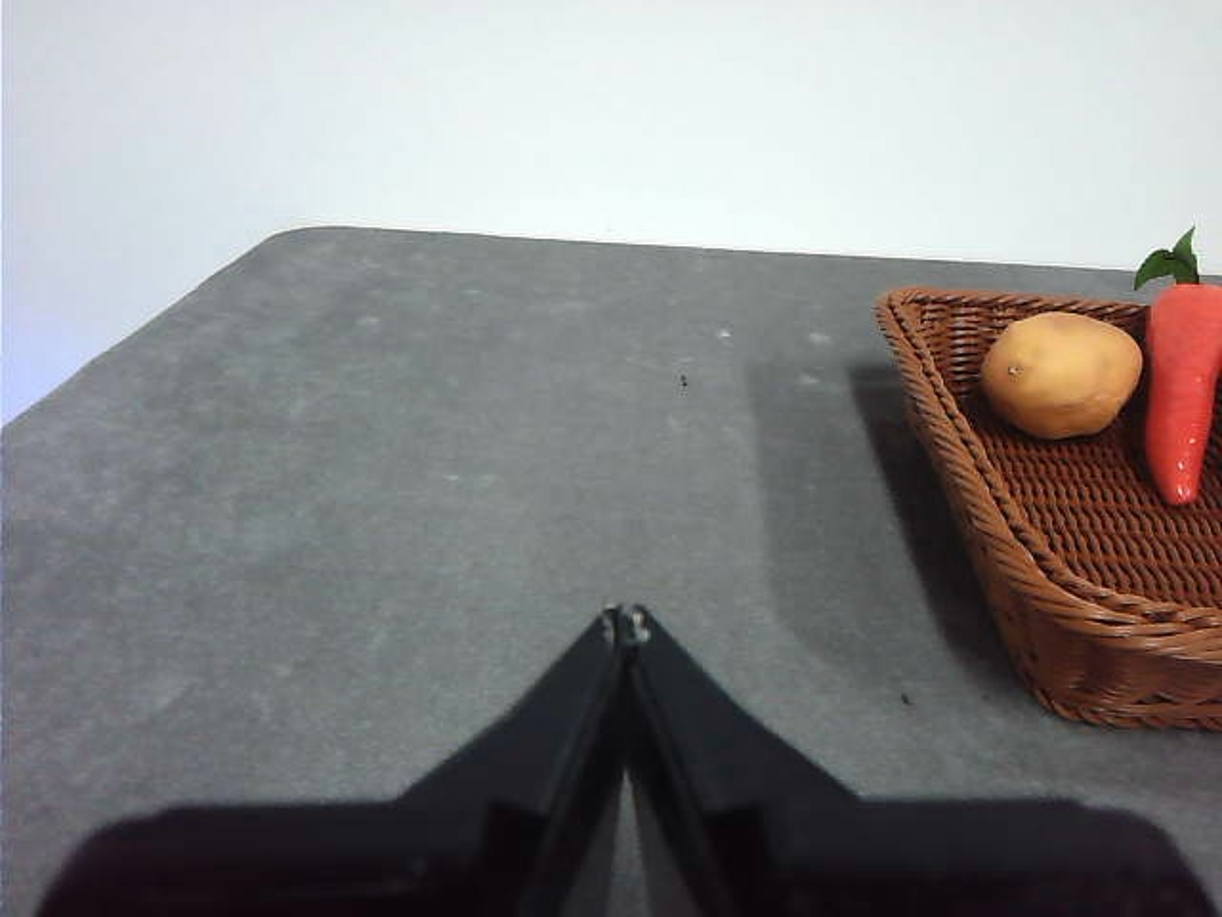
Operator: How much is the width of the potato, in mm? Spell it out.
Robot: sixty-four millimetres
Operator: So how far away from us is the pepper in this picture, in mm? Spell it out.
Robot: four hundred thirty-eight millimetres
